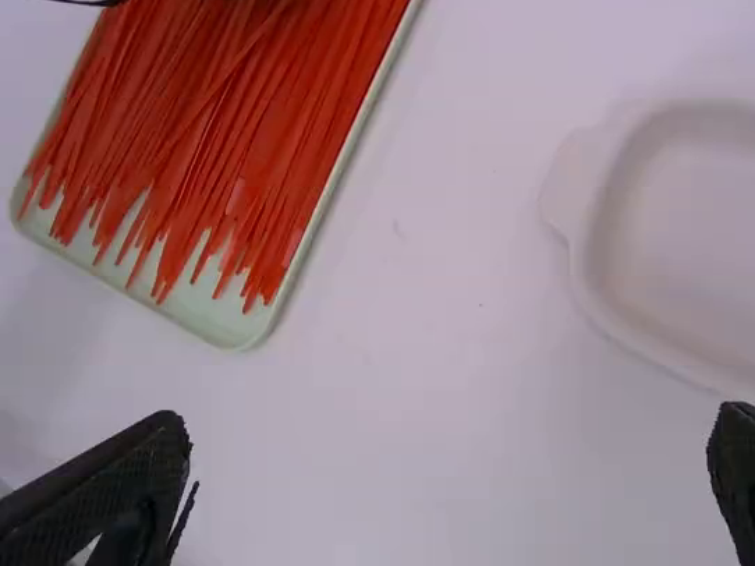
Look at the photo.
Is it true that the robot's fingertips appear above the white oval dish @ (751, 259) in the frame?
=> No.
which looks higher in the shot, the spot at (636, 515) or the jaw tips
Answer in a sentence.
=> In the shot, the jaw tips appear higher than the spot at (636, 515).
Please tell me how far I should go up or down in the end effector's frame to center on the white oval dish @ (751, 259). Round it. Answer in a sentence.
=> The up/down offset of the white oval dish @ (751, 259) from the tool axis, in the tool frame, is 7 cm down.
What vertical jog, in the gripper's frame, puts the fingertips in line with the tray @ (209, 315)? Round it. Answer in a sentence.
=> In the end effector's frame, the vertical correction needed to align with the tray @ (209, 315) is 14 cm down.
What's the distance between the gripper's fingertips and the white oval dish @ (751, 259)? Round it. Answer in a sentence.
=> The white oval dish @ (751, 259) is located 26 cm from the end effector's fingertips.
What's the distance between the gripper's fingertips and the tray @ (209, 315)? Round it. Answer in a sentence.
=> The tray @ (209, 315) is located 33 cm from the end effector's fingertips.
